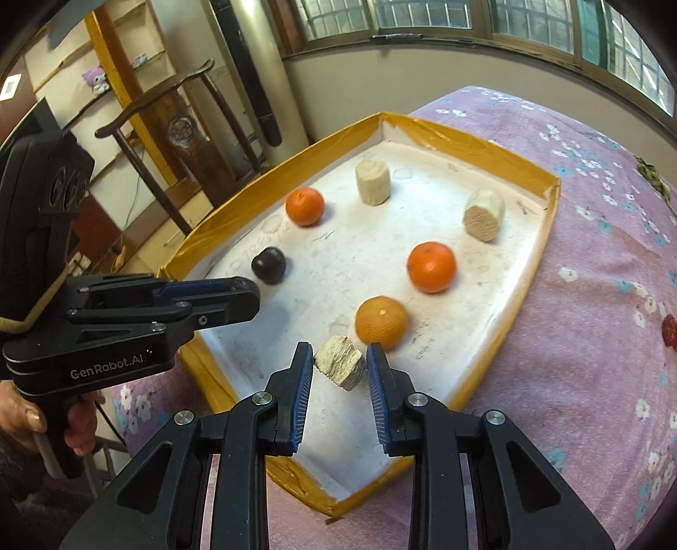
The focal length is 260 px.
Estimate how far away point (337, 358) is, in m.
0.11
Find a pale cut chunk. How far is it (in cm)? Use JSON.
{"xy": [341, 366], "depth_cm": 11.3}
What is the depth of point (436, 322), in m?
0.16
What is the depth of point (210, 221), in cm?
20.8
